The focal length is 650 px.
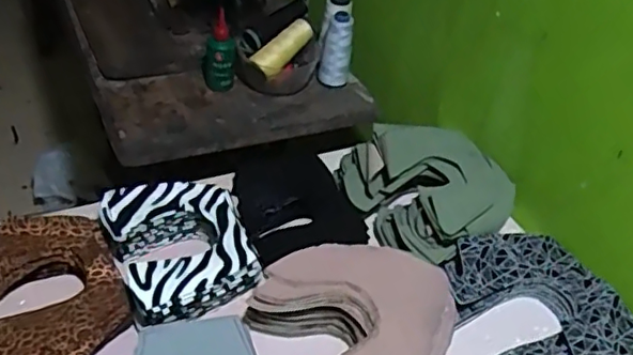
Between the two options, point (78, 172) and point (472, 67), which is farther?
point (78, 172)

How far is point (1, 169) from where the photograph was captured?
171.9 centimetres

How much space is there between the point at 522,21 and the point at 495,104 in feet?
0.360

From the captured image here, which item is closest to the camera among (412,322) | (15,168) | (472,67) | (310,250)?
(412,322)

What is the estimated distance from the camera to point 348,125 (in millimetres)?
928

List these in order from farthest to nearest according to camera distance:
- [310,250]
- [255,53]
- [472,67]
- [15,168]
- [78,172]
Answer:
1. [15,168]
2. [78,172]
3. [255,53]
4. [472,67]
5. [310,250]

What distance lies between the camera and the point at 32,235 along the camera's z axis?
652mm

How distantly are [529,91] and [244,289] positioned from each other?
1.280 ft

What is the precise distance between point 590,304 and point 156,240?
0.460m

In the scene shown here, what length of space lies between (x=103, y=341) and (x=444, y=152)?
1.424 feet

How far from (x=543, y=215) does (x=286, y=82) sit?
397 millimetres

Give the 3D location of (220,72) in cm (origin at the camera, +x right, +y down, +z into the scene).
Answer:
(-13.5, -14.9, 91.6)

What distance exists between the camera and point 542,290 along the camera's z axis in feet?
2.310

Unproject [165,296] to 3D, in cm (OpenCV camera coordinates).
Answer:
(-14.1, 11.1, 60.3)

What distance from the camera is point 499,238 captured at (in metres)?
0.715

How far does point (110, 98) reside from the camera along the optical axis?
2.983 feet

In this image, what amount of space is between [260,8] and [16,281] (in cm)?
59.7

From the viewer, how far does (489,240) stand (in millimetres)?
708

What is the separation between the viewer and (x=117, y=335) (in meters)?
0.616

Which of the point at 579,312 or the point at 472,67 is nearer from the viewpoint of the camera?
the point at 579,312

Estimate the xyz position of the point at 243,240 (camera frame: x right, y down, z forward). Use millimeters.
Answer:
(-74, 63, 656)

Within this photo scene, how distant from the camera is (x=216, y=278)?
63.1cm

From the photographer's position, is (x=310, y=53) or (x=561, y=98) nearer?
(x=561, y=98)
